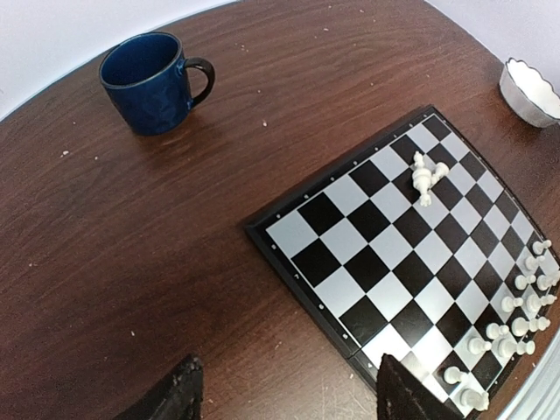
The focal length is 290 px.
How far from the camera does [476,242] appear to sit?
260mm

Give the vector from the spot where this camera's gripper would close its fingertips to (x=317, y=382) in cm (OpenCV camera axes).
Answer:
(2.3, 8.5, 12.8)

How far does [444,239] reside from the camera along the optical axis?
0.850 ft

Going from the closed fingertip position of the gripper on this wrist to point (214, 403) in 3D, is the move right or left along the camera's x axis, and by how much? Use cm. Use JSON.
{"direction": "left", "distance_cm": 6.3}

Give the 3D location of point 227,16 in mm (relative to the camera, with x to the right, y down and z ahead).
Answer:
(-100, -332, 401)

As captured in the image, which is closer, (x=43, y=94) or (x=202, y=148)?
(x=202, y=148)

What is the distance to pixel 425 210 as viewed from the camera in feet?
0.883

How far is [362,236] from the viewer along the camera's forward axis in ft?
0.837

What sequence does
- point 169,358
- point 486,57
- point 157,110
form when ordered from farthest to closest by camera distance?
point 486,57, point 157,110, point 169,358

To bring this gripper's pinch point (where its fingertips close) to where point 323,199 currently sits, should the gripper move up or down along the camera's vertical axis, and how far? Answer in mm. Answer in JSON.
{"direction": "up", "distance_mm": 70}

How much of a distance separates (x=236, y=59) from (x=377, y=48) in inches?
8.43

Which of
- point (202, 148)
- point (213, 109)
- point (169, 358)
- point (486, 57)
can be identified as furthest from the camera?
point (486, 57)

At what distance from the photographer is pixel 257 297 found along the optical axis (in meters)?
0.246

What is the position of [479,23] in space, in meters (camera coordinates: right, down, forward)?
(0.426, -0.433, 0.460)

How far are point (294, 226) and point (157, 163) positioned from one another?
0.161m

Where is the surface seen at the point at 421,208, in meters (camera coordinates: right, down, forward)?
(0.131, -0.009, 0.270)

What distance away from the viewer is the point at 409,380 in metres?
0.072

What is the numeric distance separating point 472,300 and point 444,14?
0.600 meters

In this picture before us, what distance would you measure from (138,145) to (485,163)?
0.410m

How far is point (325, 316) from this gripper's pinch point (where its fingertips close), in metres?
0.141

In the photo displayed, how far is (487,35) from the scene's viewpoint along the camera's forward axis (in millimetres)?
461

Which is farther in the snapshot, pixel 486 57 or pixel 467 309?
pixel 486 57

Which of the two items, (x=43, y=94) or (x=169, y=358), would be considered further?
(x=43, y=94)

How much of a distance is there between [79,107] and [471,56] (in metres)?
0.652

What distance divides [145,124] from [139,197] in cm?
7.9

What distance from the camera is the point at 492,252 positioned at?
0.844 ft

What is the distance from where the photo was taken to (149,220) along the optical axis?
0.265 meters
